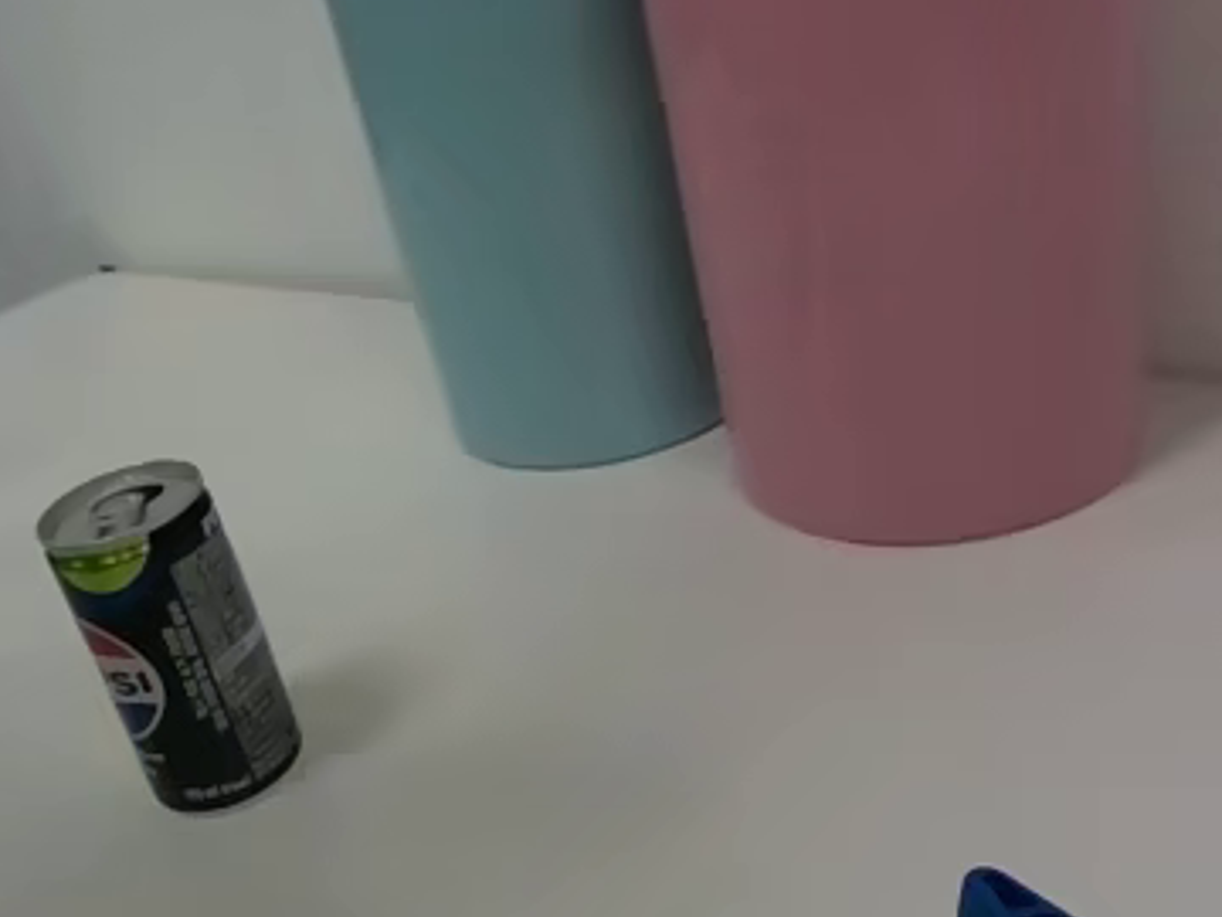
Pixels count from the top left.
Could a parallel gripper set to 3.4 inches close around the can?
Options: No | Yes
Yes
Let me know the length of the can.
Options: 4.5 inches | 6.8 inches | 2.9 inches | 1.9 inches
4.5 inches
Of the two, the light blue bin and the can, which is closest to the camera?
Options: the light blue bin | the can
the can
